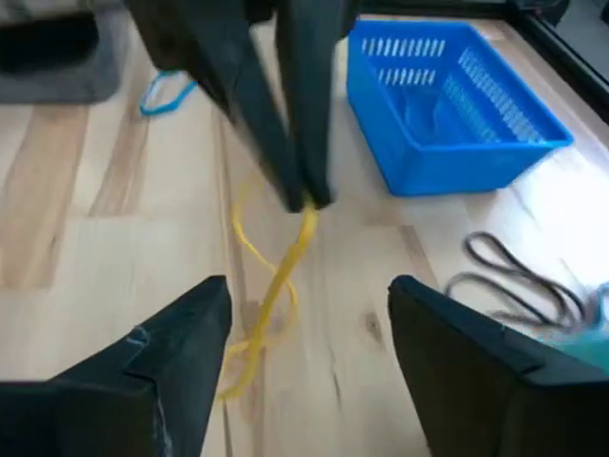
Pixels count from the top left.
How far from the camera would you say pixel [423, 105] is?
roughly 363 mm
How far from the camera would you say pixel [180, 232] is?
roughly 246 mm
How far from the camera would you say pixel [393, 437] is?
roughly 195 mm
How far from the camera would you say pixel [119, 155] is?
roughly 278 mm
